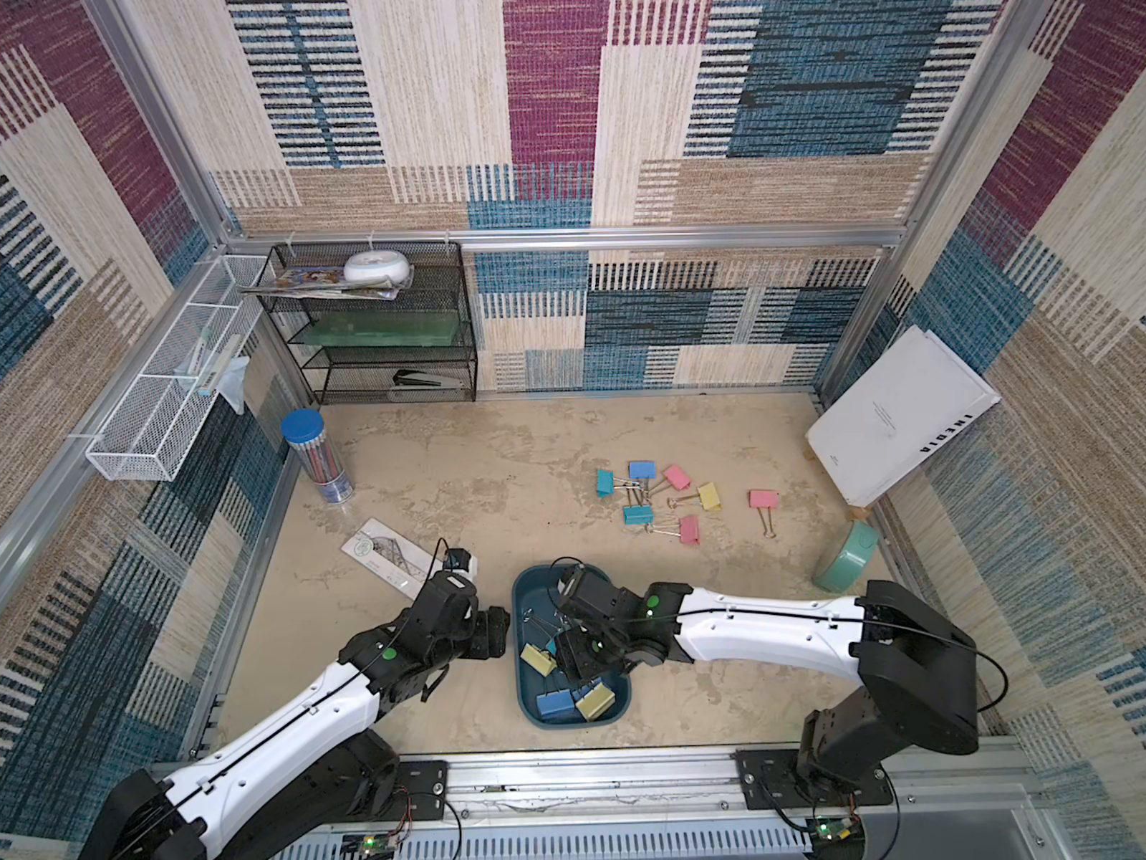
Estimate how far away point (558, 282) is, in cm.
105.5
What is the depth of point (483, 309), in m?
1.095
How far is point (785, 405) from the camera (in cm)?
121.7
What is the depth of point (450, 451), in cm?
114.6
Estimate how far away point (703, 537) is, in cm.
100.1
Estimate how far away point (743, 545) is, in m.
0.992
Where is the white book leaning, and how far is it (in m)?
(908, 406), 0.913 m
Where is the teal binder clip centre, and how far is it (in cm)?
(631, 516), 101.9 cm
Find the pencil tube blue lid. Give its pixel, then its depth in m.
(303, 429), 0.907 m
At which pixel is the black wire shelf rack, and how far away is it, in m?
(373, 320), 1.085 m
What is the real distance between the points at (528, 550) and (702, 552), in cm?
31.5
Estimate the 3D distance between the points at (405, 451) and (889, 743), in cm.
92.7
